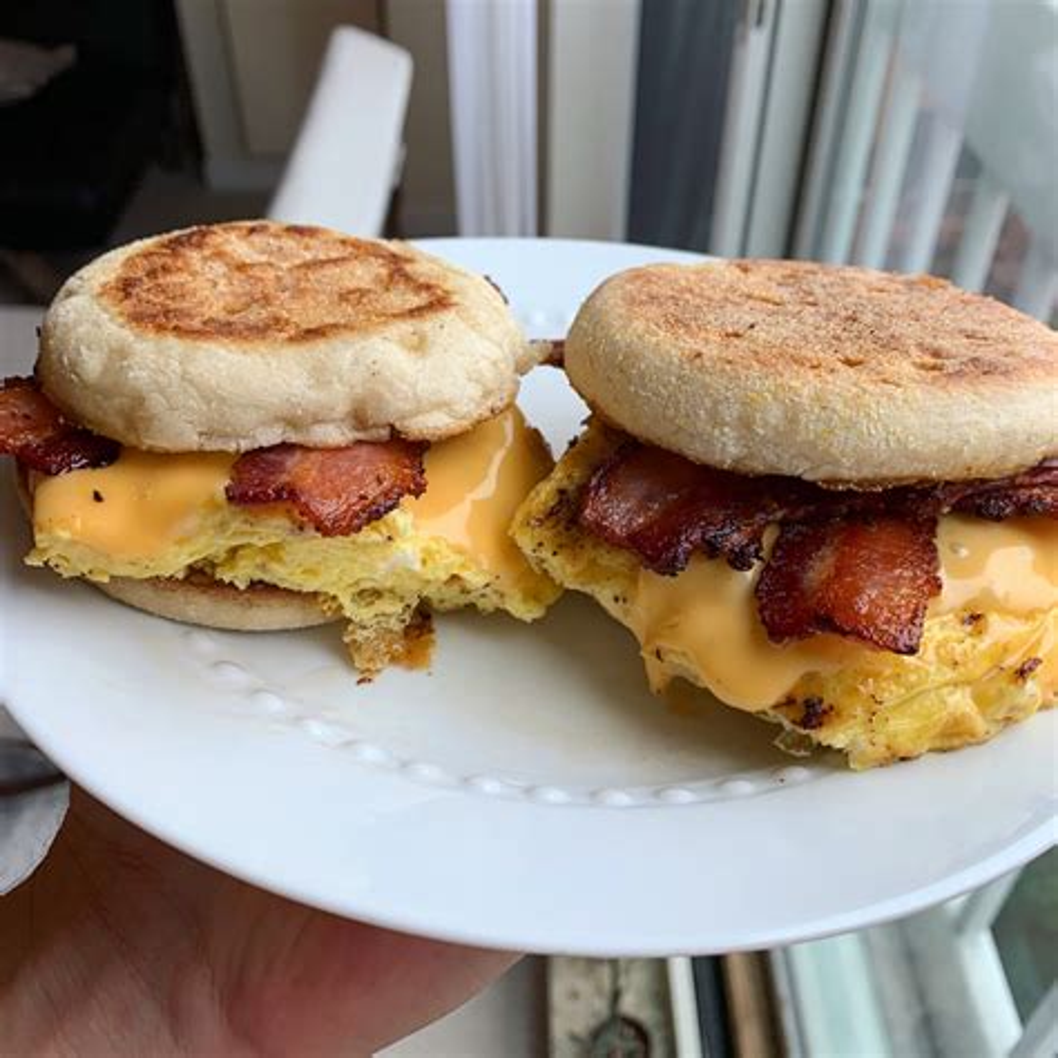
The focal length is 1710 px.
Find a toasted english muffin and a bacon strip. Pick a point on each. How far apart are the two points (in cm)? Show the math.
Toasted english muffin: at (277, 342), depth: about 31.3 cm
Bacon strip: at (331, 481), depth: about 30.9 cm
Difference across the image: about 2.7 cm
Depth difference = 31.3 - 30.9 = 0.4 cm
Total distance = sqrt(difference across the image^2 + depth difference^2) = sqrt(2.7^2 + 0.4^2) = 2.7 cm
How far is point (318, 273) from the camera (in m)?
0.343
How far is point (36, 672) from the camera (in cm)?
30.2
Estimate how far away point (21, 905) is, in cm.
36.3
